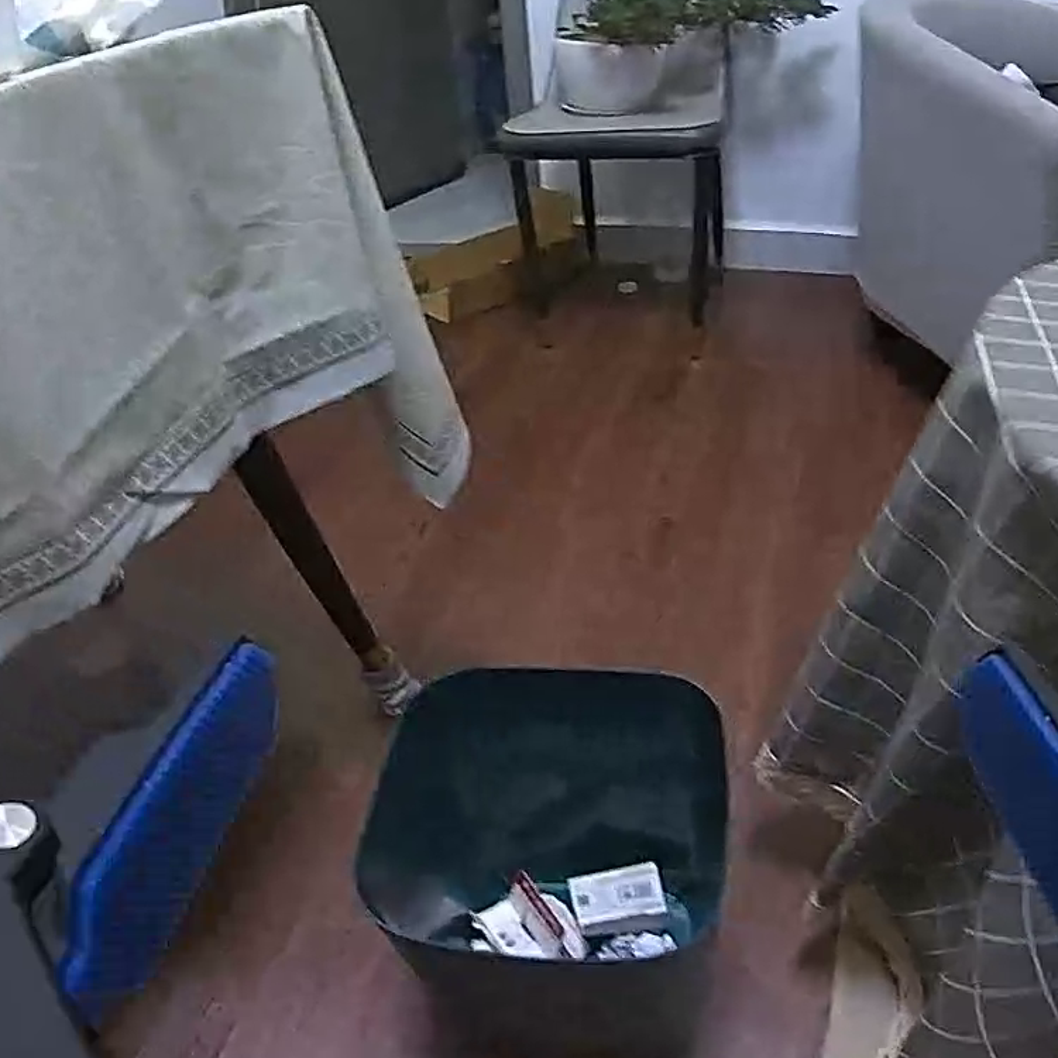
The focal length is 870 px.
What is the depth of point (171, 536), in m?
1.200
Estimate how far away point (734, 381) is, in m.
1.550
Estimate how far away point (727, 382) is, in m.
1.540
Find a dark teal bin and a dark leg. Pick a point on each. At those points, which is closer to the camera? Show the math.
Dark teal bin: pixel (553, 776), depth ≈ 64.4 cm
Dark leg: pixel (522, 196), depth ≈ 160.0 cm
Depths: 64.4 < 160.0
Answer: dark teal bin
